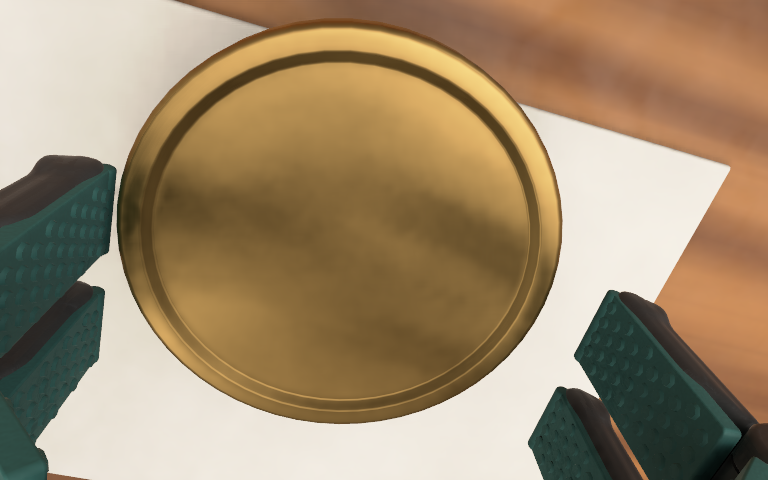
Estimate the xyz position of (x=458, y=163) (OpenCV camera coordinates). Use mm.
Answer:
(15, -15, 113)

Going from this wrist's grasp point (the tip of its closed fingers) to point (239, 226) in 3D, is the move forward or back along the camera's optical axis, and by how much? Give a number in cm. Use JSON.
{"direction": "back", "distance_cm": 1.7}

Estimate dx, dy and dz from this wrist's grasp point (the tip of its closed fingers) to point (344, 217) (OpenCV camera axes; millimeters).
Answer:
(0, -25, -17)

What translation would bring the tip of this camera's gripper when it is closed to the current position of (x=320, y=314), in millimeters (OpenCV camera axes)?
(-6, -3, -7)

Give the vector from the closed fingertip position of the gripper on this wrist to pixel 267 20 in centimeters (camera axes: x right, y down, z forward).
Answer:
(-3.0, -9.2, 4.9)

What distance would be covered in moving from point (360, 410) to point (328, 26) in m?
0.089

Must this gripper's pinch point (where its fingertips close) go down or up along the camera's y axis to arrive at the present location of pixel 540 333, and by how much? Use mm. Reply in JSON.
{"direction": "down", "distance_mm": 20}

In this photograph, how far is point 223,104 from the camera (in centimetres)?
10.6

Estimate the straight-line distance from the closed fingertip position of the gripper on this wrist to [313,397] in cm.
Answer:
2.1

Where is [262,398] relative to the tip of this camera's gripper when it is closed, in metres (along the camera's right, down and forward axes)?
(-0.021, 0.018, 0.000)

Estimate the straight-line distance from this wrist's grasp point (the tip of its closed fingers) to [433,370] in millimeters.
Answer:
23

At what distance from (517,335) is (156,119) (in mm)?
90

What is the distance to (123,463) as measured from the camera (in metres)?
0.260

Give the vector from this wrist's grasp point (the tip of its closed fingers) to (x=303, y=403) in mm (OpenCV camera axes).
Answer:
(-12, 20, 2)

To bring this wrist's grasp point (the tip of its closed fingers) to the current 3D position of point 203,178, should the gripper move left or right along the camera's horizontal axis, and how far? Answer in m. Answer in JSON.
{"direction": "left", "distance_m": 0.028}

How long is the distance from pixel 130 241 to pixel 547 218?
87 millimetres

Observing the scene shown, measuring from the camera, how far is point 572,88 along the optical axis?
0.645 feet

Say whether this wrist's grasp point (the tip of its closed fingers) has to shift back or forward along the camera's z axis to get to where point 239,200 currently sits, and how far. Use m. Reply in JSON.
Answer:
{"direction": "back", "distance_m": 0.020}

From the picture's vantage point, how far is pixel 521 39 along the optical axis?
18.9 cm

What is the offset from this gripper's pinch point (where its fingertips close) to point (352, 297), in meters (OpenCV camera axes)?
(0.001, -0.007, -0.009)
